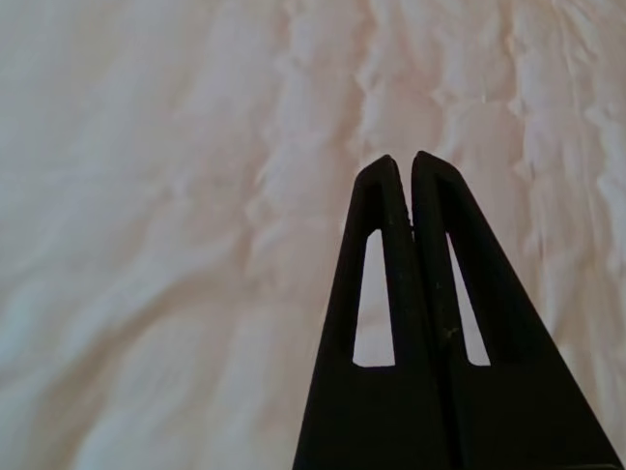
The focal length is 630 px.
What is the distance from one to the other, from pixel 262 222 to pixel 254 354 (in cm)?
8.8

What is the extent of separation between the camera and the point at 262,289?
38.2 cm

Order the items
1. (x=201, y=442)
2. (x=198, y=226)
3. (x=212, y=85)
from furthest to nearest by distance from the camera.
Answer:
(x=212, y=85) > (x=198, y=226) > (x=201, y=442)

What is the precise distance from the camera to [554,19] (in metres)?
0.537

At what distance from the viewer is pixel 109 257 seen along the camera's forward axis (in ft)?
1.245

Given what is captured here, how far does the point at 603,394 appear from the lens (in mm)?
370

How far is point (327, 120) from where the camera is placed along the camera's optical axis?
45.4cm

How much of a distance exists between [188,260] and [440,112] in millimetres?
223

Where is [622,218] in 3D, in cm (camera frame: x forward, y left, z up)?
(43.7, -22.6, 1.3)

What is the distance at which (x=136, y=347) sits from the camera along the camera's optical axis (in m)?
0.355

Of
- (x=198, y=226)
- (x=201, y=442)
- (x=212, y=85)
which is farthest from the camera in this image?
(x=212, y=85)

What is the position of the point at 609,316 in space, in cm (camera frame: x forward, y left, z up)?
(39.7, -19.4, -5.3)

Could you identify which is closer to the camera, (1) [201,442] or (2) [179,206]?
(1) [201,442]

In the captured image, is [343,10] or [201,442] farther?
[343,10]

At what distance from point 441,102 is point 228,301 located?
0.231 m

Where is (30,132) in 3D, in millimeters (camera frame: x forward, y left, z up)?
(418, 187, 69)

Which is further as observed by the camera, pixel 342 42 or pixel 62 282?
pixel 342 42

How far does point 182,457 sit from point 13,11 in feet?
1.160

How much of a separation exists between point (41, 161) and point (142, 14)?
15.2cm

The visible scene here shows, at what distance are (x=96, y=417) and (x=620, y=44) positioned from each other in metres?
0.508

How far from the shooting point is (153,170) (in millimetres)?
415

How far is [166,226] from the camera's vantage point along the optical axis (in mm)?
395

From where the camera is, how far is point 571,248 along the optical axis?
16.59 inches
